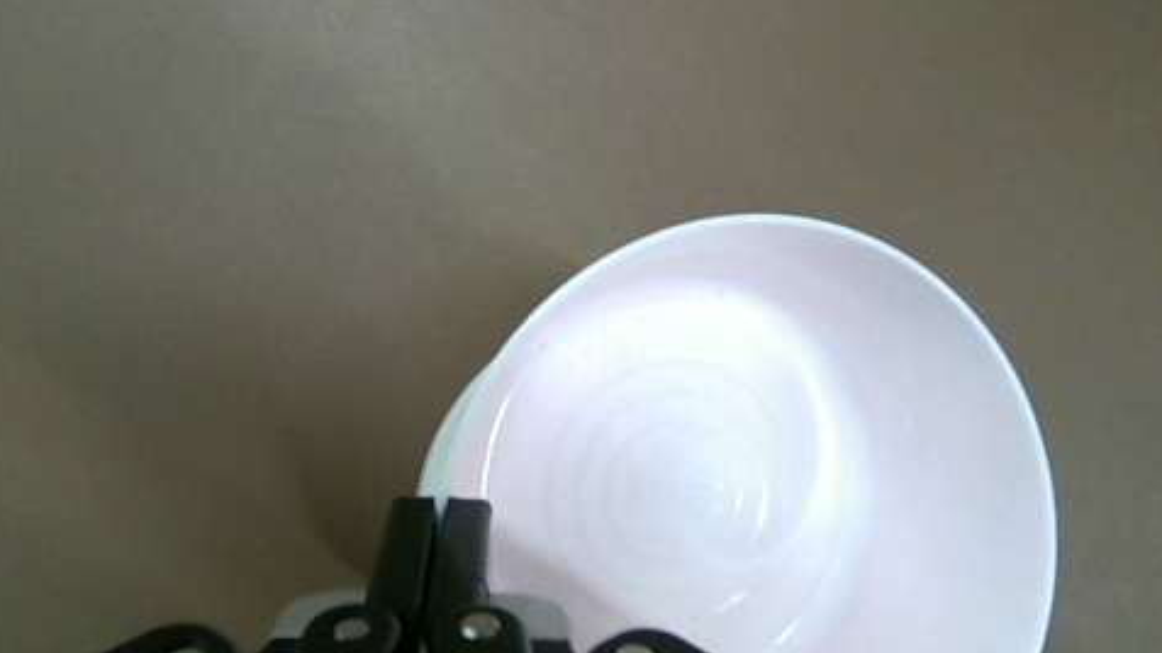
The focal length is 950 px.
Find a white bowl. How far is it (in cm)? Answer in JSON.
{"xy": [454, 447], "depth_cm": 18.2}
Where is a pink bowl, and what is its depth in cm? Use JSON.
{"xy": [771, 481], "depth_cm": 20.0}
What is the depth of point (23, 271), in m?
0.29
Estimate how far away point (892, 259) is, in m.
0.16
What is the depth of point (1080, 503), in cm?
33.0
